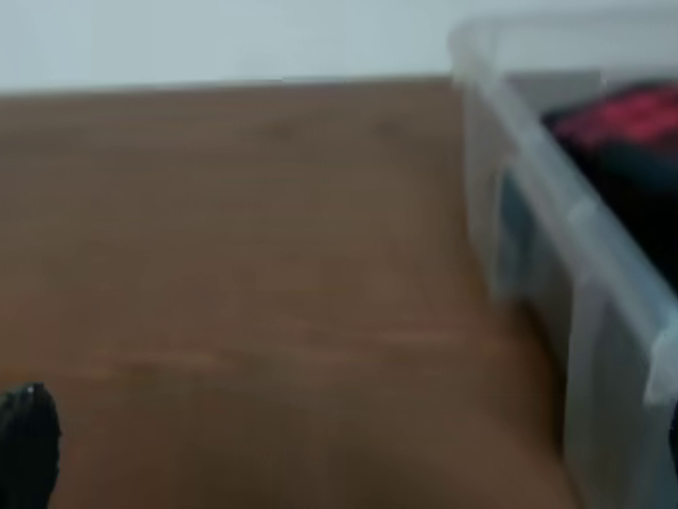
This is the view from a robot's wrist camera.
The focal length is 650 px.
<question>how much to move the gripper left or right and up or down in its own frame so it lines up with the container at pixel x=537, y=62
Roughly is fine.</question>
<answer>Right by 11 centimetres; down by 3 centimetres</answer>
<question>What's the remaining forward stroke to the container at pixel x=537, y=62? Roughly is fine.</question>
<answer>30 centimetres</answer>
